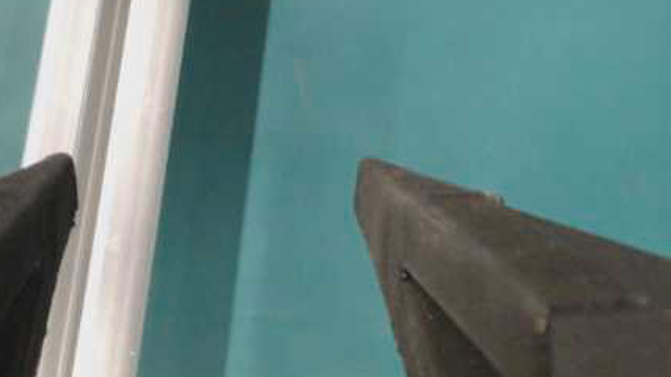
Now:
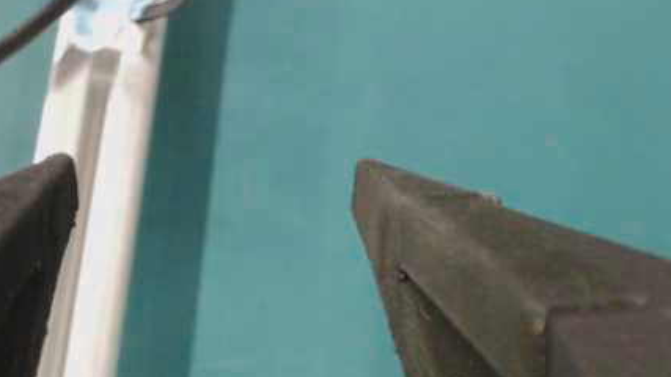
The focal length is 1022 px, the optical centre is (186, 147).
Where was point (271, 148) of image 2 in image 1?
[335, 44]
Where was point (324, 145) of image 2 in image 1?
[401, 41]
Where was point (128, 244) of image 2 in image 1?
[157, 173]
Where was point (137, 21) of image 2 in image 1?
out of view
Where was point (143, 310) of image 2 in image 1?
[175, 245]
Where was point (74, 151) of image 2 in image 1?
[89, 57]
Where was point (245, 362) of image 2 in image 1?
[299, 310]
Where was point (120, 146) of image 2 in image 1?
[148, 46]
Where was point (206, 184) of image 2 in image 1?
[254, 89]
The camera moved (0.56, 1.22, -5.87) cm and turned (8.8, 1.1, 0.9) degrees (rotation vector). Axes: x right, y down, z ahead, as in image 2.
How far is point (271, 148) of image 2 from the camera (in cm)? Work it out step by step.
Match in image 1: (335, 44)
Lens distortion: small
Corrected for the turn = (335, 44) rotated by (-8.8, -1.1, -0.9) degrees = (314, 199)
Shift in y = 199 - 148 = 51 px
Pixels from centre = 199 - 147 = 52 px
Depth = (focal length × move down - pixels from centre × move ahead) / shift = (1022 × 1.22 - 52 × (-5.87)) / 51 = (1246.84 - (-305.24)) / 51 = 1552.08 / 51 = 30.4 cm
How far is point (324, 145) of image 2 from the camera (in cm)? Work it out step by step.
Match in image 1: (401, 41)
Lens distortion: small
Corrected for the turn = (401, 41) rotated by (-8.8, -1.1, -0.9) degrees = (379, 195)
Shift in x = 379 - 324 = 55 px
Pixels from centre = 379 - 186 = 193 px
Depth = (focal length × move right - pixels from centre × move ahead) / shift = (1022 × 0.56 - 193 × (-5.87)) / 55 = (572.32 - (-1132.91)) / 55 = 1705.23 / 55 = 31.0 cm
